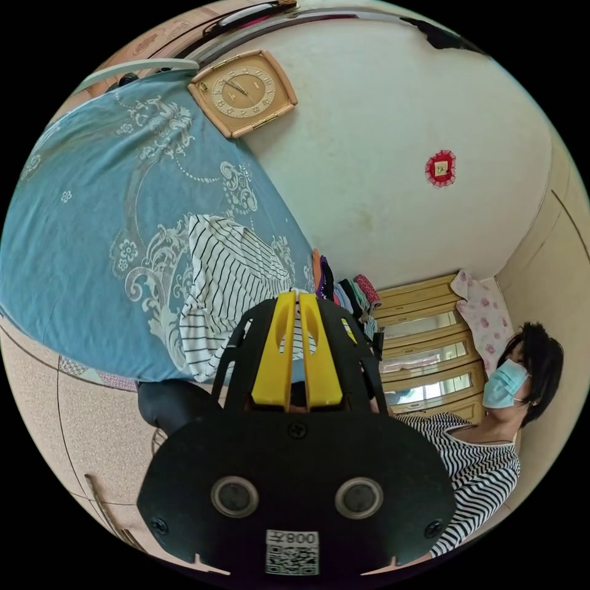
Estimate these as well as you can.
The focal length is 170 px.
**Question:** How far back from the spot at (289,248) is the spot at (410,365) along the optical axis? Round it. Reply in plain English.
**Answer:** 1.0 m, approximately.

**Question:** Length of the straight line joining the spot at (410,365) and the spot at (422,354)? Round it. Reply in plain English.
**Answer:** About 0.3 m, straight-line.

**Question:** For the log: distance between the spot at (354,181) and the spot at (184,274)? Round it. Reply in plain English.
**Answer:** About 1.5 m.

